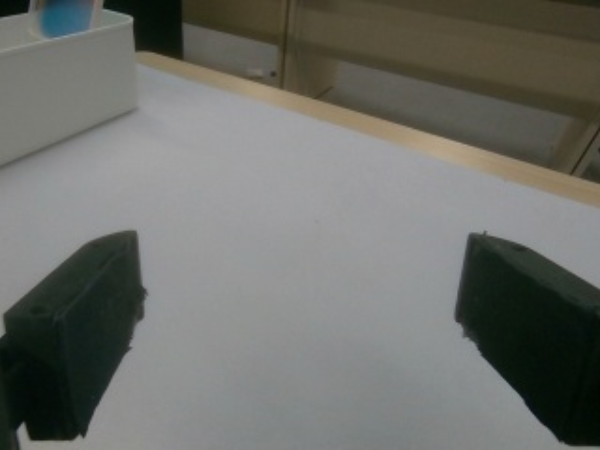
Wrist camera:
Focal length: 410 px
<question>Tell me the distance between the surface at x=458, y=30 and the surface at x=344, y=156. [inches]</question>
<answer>53.9 in.</answer>
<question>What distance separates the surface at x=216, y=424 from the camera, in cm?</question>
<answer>19.6 cm.</answer>
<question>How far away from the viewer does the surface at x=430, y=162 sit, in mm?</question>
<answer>418 mm.</answer>
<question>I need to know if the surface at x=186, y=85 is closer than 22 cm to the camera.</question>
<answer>No.</answer>
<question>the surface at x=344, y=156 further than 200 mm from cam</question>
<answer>Yes.</answer>
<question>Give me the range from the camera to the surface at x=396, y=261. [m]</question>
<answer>0.301 m.</answer>
